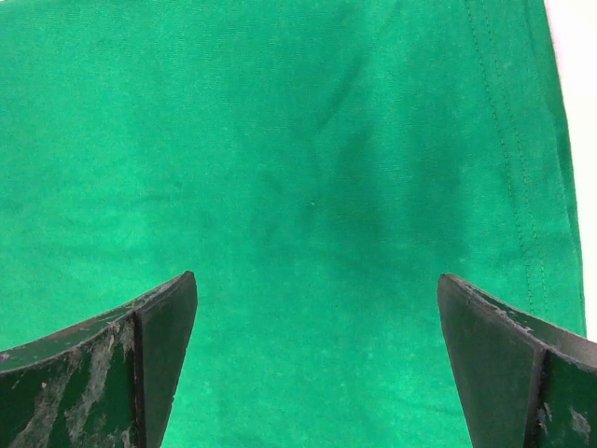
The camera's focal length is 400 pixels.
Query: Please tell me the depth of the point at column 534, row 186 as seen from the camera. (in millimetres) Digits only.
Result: 165
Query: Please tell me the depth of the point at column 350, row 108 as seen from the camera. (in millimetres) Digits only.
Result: 182
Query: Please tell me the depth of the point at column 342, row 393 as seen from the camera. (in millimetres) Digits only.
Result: 199
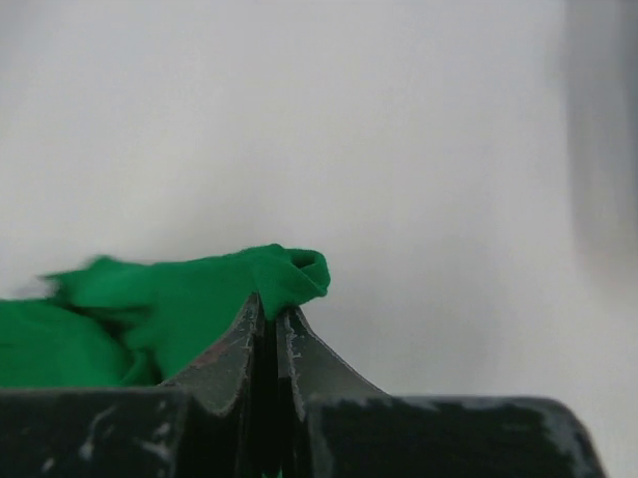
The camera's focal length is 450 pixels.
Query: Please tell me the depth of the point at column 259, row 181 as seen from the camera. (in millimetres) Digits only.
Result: 386
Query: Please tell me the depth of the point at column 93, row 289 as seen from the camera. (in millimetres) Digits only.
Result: 328
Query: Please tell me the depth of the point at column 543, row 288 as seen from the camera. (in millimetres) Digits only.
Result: 345
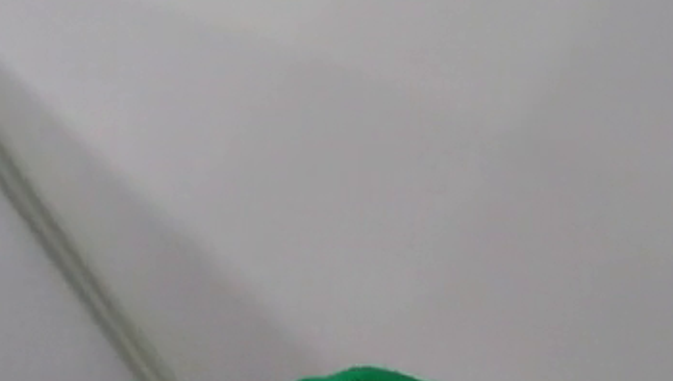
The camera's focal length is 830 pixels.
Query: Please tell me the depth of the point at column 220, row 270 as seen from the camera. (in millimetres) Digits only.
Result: 1036
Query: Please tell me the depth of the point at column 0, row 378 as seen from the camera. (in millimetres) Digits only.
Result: 1013
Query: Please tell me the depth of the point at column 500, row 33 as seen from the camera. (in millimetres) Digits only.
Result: 739
